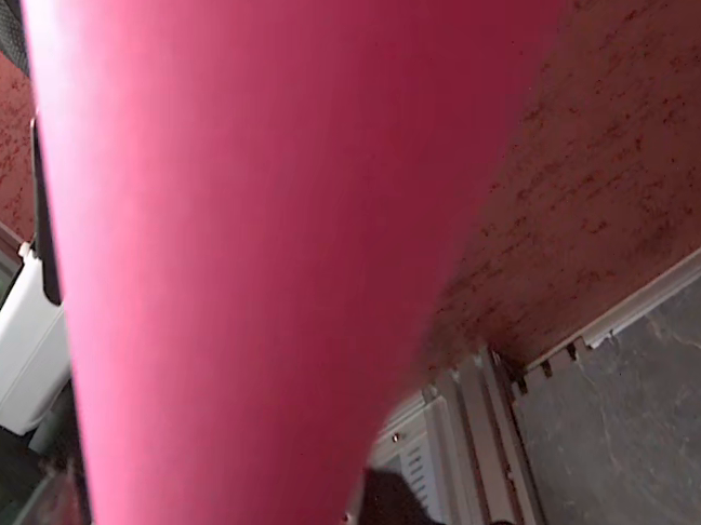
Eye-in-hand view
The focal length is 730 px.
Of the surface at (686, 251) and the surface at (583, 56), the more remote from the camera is the surface at (686, 251).
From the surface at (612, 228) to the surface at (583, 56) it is 17.4 cm.
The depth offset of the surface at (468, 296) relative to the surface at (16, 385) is 39.9 cm.
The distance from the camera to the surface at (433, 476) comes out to 80.5 cm.
